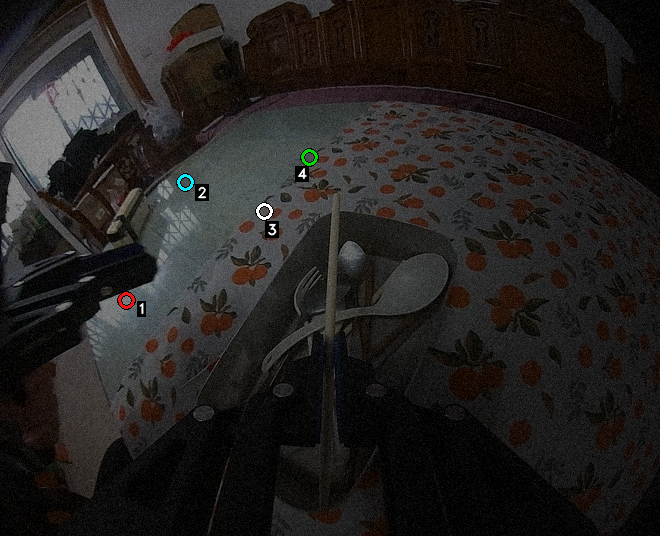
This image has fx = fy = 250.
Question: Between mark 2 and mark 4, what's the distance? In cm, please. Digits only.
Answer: 35.4

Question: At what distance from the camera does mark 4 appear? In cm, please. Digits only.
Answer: 40.6

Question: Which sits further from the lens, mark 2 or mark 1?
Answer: mark 2

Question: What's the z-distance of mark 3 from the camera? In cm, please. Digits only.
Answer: 34.1

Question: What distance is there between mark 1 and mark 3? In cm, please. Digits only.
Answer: 29.5

